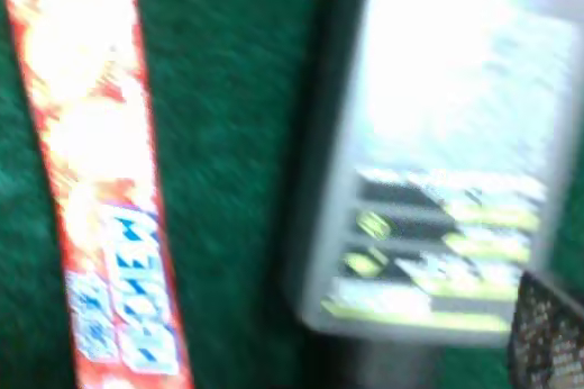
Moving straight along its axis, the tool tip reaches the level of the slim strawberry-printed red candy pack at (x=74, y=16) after 6.9 cm.
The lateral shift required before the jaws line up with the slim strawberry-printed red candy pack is 3.9 cm to the left.
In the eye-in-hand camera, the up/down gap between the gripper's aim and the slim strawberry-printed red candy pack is 4.0 cm up.
